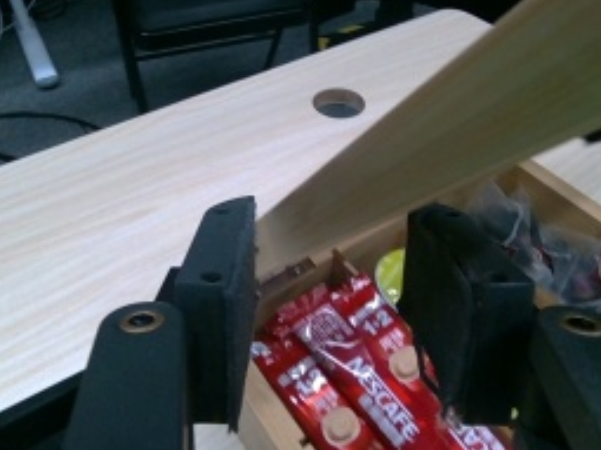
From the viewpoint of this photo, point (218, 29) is 108.9 cm away.
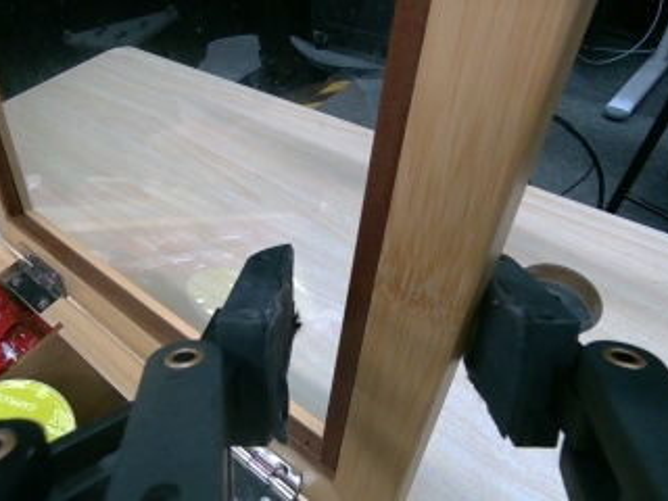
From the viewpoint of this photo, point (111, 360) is 17.5 cm away.
